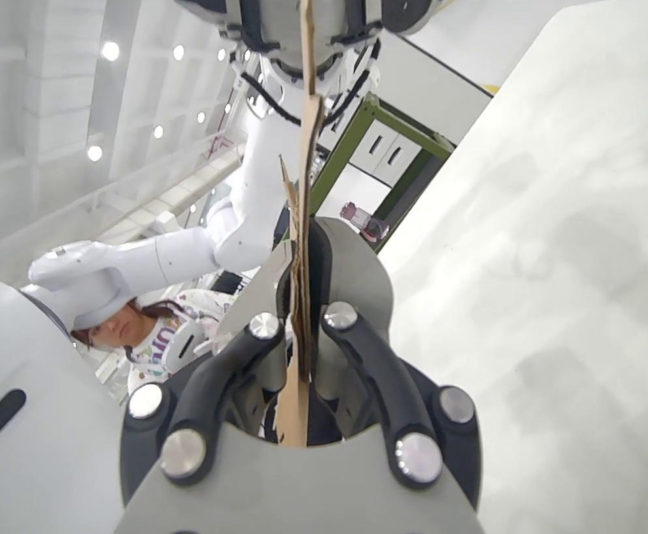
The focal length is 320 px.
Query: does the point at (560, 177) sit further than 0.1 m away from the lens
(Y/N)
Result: Y
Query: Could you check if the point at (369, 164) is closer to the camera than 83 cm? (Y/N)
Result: N
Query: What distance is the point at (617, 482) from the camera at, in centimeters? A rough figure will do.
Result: 17 cm
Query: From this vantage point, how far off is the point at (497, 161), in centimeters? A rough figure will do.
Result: 40 cm
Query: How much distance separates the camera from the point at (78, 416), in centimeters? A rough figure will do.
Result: 36 cm
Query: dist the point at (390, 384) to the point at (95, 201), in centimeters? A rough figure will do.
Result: 599 cm
